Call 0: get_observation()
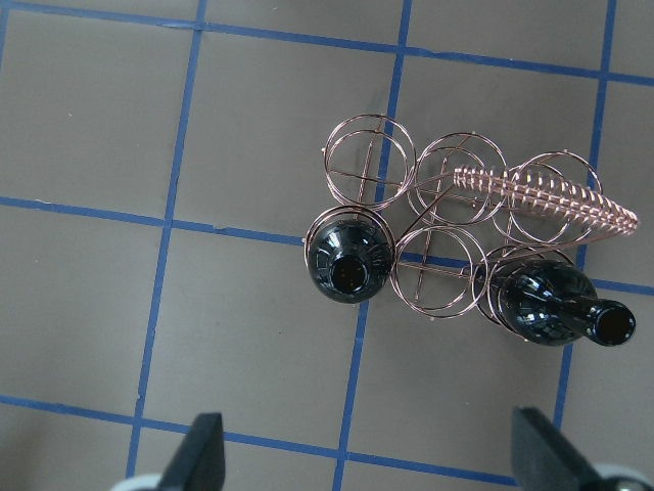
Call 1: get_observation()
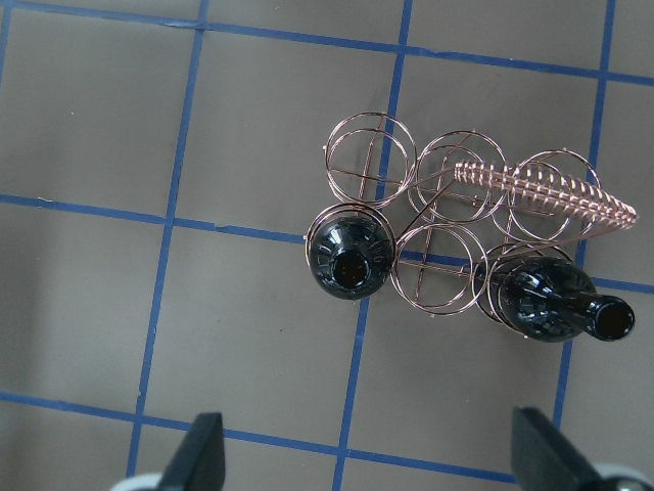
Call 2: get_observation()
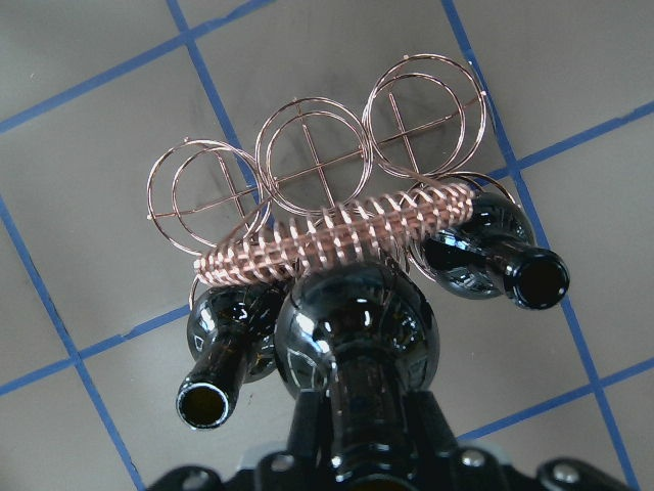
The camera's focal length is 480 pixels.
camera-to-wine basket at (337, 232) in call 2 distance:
6 inches
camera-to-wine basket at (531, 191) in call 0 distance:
9 inches
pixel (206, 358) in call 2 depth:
10 inches
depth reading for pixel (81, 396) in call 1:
22 inches
